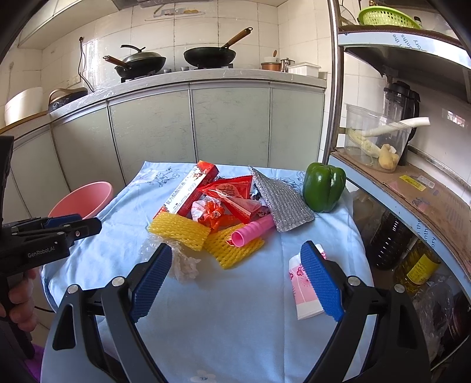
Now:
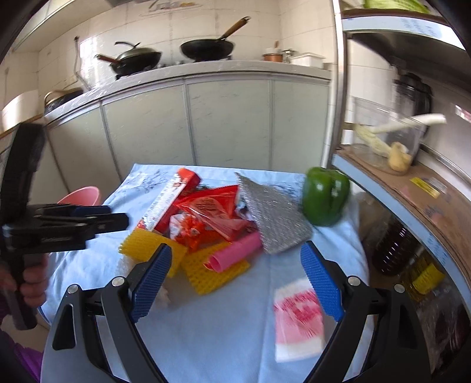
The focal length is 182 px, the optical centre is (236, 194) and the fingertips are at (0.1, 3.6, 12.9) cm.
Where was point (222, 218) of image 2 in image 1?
[241, 202]
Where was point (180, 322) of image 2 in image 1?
[208, 294]
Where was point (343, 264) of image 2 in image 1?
[343, 242]
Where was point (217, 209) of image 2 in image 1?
[236, 195]
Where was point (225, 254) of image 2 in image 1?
[246, 230]
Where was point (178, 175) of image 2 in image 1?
[198, 167]
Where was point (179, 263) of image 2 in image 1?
[204, 241]
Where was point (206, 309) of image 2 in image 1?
[231, 279]
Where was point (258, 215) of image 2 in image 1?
[270, 200]
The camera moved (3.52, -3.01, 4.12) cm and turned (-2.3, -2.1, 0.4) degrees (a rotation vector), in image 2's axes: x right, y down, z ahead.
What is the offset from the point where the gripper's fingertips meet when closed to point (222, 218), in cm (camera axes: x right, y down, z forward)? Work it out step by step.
Same point in image 1: (241, 202)
Lens distortion: small
Corrected for the turn = (241, 202) rotated by (2.3, 2.1, -0.4) degrees = (248, 195)
Shift in x = 248 - 222 = 26 px
Pixels from centre = 248 - 236 = 12 px
Depth = (focal length · move right - pixels from centre · move ahead) / shift = (182 · 3.52 - 12 · 4.12) / 26 = (640.64 - 49.44) / 26 = 591.2 / 26 = 22.7 cm
Right of the camera = (x - centre x) · depth / focal length = (222 - 236) · 22.7 / 182 = -1.7 cm
Down from the camera = (y - centre y) · depth / focal length = (218 - 194) · 22.7 / 182 = 3.0 cm
From the fingertips = (right, down, depth) - fingertips = (-1.7, 3.0, 22.7) - (0.1, 3.6, 12.9) = (-1.8, -0.6, 9.8) cm
Between the fingers? no
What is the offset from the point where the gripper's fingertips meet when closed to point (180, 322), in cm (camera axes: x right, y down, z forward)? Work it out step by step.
Same point in image 1: (208, 294)
Lens distortion: too large to triangulate
Depth by eye ≈ 15.8 cm
Right of the camera ≈ -6.2 cm
Down from the camera ≈ 14.1 cm
From the fingertips = (right, down, depth) - fingertips = (-6.2, 14.1, 15.8) - (0.1, 3.6, 12.9) = (-6.3, 10.5, 2.9) cm
Between the fingers? no
